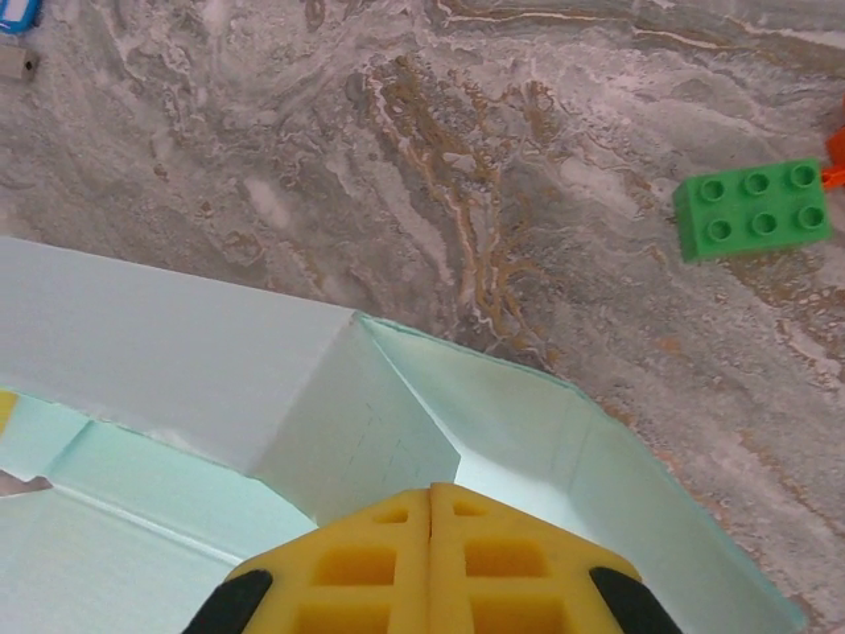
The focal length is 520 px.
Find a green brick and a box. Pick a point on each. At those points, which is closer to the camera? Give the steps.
Green brick: pixel (753, 208), depth ≈ 19.7 cm
Box: pixel (172, 330), depth ≈ 9.9 cm
Comparison: 9.9 < 19.7
Answer: box
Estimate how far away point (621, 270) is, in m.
0.224
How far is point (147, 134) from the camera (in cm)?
27.2
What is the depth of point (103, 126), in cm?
27.7
